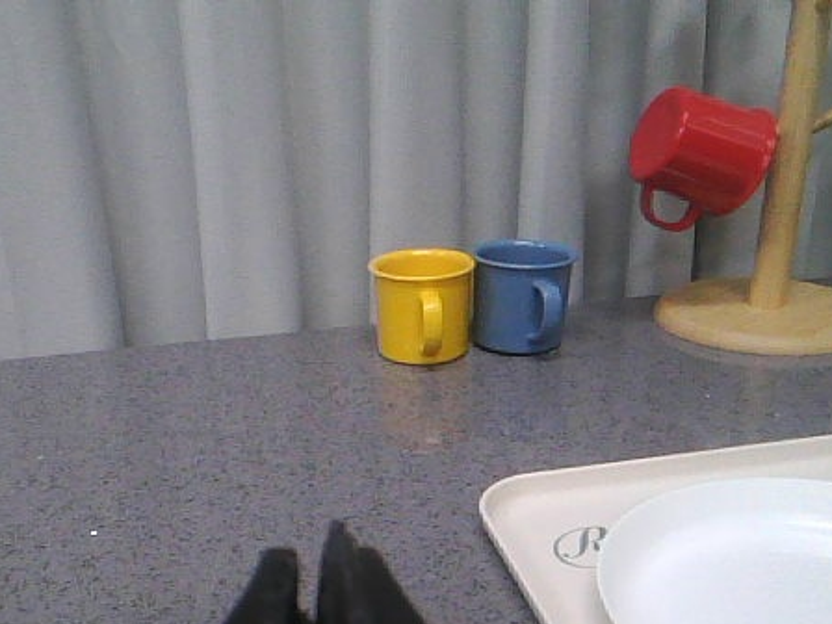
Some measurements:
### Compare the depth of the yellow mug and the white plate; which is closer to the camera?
the white plate

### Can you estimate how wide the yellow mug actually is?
66 mm

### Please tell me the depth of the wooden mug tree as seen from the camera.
682 mm

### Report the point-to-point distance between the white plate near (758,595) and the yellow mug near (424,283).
310 mm

